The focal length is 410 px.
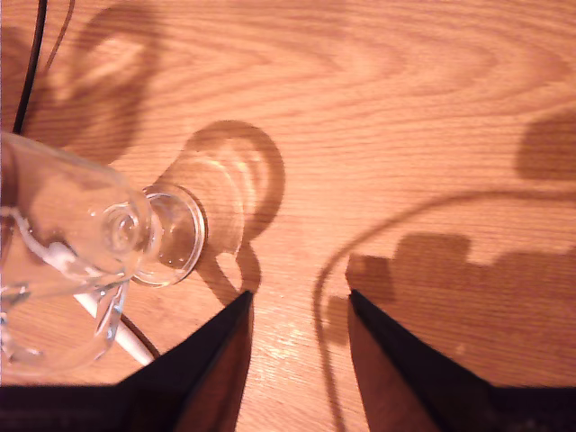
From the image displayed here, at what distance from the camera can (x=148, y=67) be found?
0.24 m

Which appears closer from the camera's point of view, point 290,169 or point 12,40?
point 290,169

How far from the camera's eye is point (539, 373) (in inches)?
6.34

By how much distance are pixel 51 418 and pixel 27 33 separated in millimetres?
306

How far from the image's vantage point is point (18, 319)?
0.25m

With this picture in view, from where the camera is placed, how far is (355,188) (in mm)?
193

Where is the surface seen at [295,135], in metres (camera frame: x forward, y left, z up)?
(0.206, -0.001, 0.041)

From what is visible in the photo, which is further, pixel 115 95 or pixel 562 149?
pixel 115 95

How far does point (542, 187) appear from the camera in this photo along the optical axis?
0.17 m

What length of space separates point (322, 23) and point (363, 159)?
0.07 metres

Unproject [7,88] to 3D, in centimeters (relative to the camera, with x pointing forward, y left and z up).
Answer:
(27.4, 19.1, 8.5)

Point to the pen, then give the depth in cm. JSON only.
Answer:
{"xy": [135, 346], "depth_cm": 21.5}

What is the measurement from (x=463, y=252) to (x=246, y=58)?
0.482 ft

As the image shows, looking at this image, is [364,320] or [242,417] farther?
[242,417]

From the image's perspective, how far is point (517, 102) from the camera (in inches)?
6.92

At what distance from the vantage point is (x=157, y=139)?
232 mm

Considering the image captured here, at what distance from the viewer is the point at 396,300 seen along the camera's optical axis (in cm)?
18.1

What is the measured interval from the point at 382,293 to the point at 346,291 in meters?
0.02
